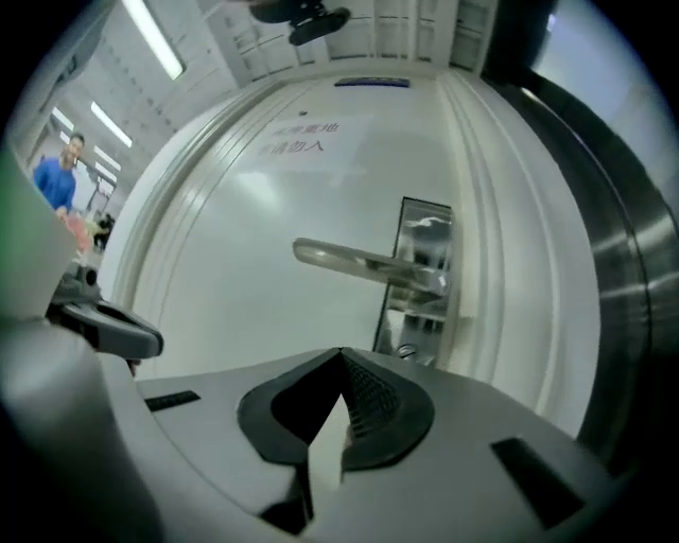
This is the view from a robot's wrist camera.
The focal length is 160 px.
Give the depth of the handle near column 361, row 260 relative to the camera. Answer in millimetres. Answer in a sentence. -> Relative to the camera, the handle near column 361, row 260 sits at a depth of 123 mm.
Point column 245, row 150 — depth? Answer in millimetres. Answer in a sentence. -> The range from the camera to point column 245, row 150 is 339 mm.
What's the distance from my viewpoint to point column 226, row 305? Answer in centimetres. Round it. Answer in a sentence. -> In camera coordinates, point column 226, row 305 has a depth of 21 cm.
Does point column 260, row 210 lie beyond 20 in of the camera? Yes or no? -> no
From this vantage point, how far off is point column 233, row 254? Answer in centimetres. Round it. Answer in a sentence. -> Along the camera's viewing axis, point column 233, row 254 is 24 cm out.
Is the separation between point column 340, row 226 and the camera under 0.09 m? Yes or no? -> no
